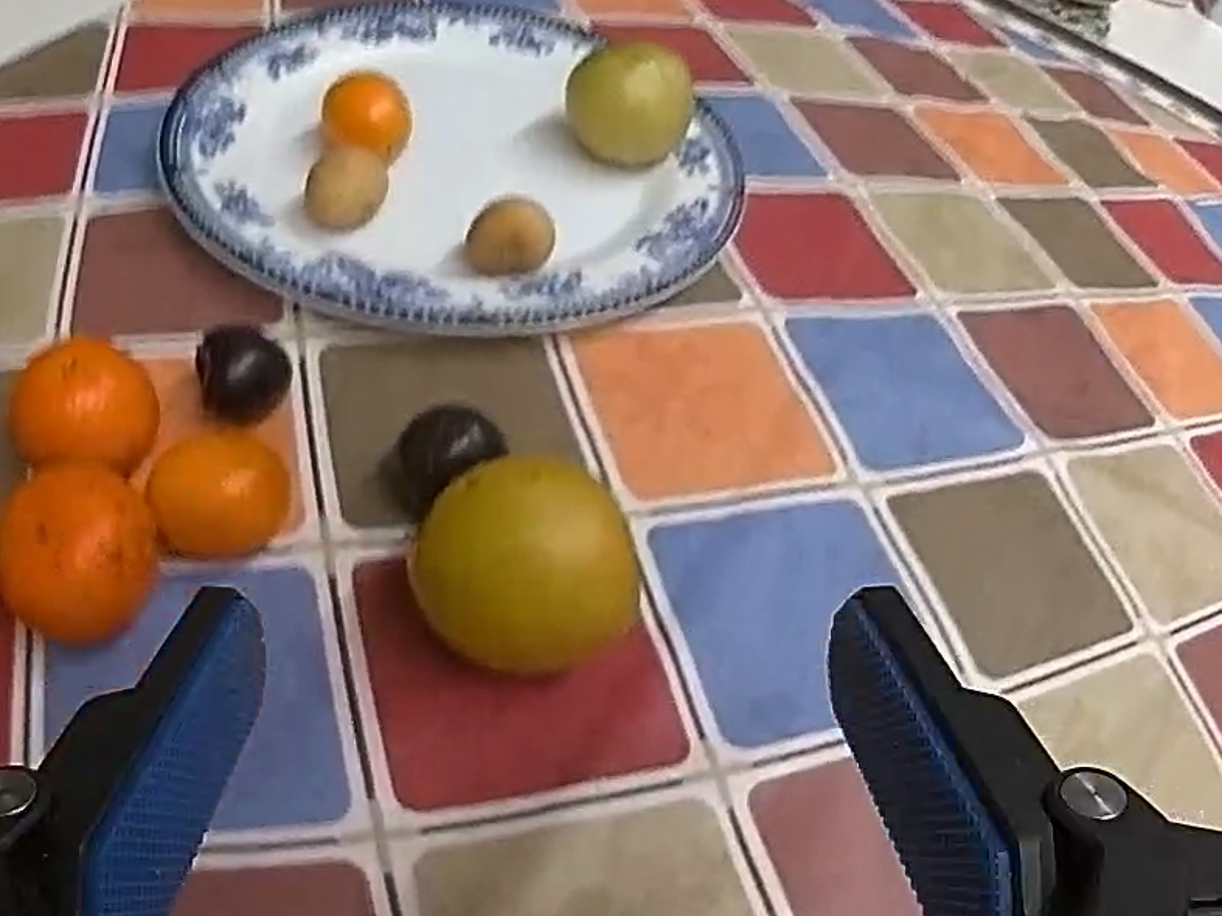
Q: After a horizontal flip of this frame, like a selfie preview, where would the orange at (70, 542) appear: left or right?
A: right
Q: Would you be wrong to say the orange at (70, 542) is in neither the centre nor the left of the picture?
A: yes
